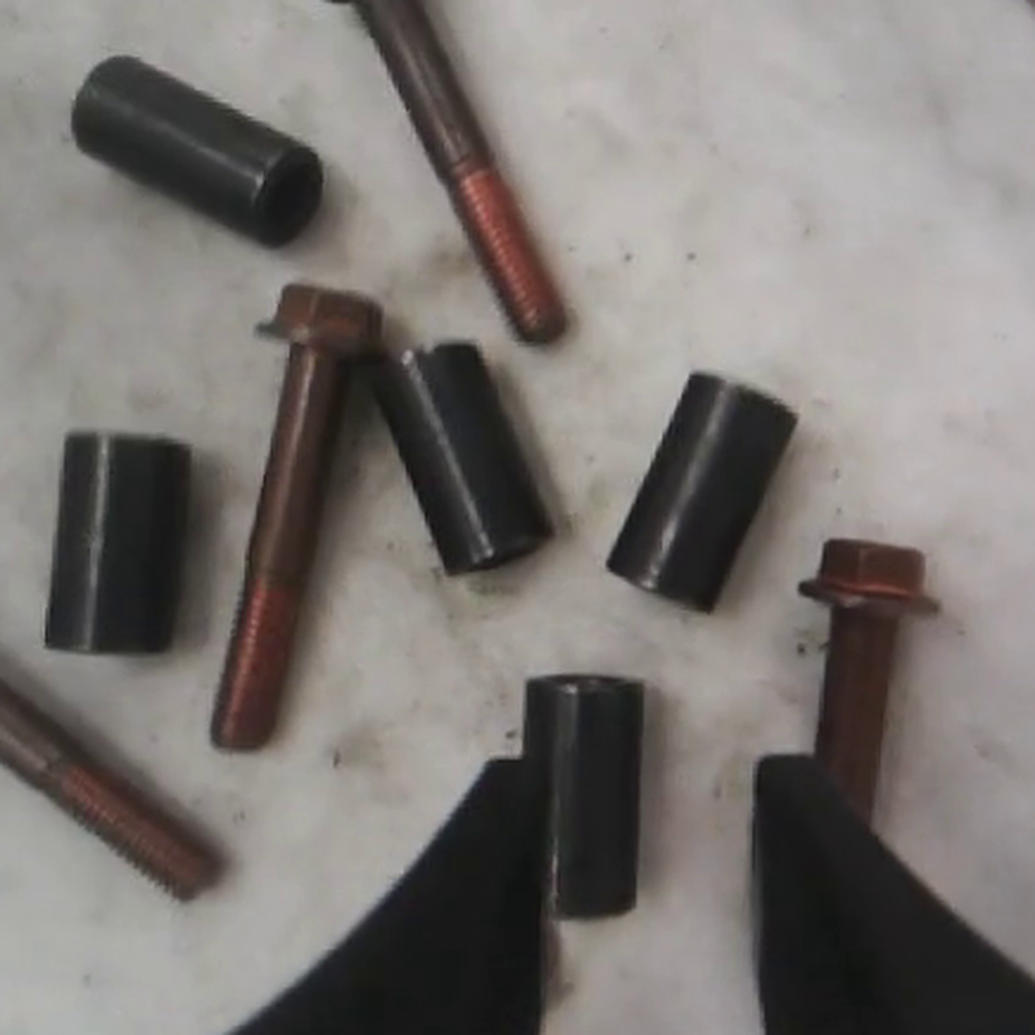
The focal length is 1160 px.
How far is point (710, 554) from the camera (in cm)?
16.9
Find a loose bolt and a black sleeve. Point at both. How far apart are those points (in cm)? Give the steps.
Loose bolt: at (862, 653), depth ≈ 16.9 cm
Black sleeve: at (582, 791), depth ≈ 16.7 cm
Difference across the image ≈ 4.5 cm
Depth difference = 16.9 − 16.7 = 0.2 cm
Straight-line distance = √(difference across the image² + depth difference²) = √(4.5² + 0.2²) = 4.5 cm
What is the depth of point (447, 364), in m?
0.173
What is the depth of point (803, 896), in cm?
9.4
